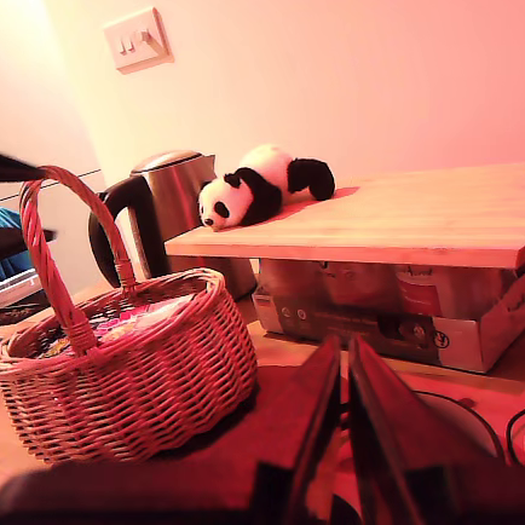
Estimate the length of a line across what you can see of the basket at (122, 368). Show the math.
Real span ≈ 21.2 cm
Edge pixels: (41, 322), (257, 365)
Span in pixels = √((257 - 41)² + (365 - 322)²) = 220 px
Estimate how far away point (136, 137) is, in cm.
116.3
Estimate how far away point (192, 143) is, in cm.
109.1
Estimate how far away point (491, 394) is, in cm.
47.4
